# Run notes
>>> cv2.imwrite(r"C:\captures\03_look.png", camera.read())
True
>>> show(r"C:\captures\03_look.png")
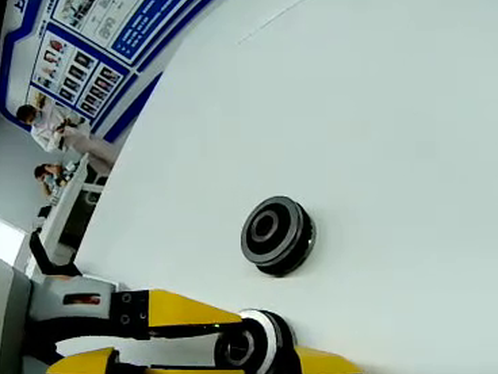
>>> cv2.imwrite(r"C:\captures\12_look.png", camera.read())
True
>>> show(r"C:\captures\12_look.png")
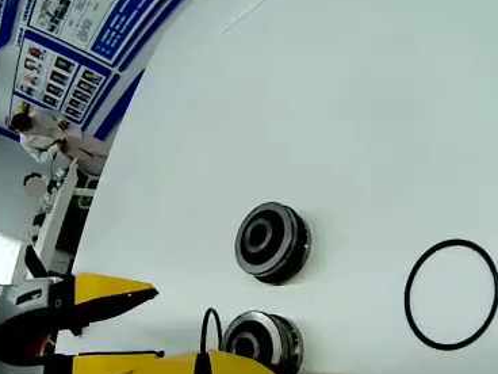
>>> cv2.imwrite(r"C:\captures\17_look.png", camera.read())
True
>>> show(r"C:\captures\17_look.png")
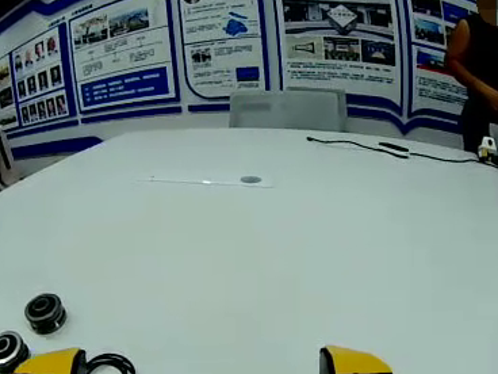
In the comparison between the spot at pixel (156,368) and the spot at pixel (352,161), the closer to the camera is the spot at pixel (156,368).
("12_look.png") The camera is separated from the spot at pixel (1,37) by seventy-one inches.
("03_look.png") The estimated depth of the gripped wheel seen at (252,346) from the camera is five inches.
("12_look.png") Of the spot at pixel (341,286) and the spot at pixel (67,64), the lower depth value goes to the spot at pixel (341,286).
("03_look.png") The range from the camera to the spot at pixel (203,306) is five inches.
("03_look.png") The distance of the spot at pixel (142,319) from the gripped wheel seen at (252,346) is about two inches.
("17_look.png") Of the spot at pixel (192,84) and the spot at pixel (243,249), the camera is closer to the spot at pixel (243,249).
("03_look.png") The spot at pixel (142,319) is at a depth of five inches.
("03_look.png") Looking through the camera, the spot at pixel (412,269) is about four inches away.
